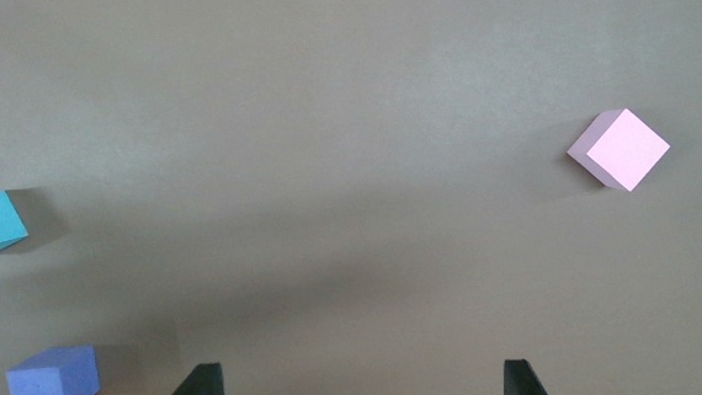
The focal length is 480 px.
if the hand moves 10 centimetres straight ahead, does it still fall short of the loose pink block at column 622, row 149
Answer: Yes
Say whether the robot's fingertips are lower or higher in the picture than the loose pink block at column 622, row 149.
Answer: Lower.
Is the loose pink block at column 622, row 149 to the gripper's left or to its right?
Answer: Right.
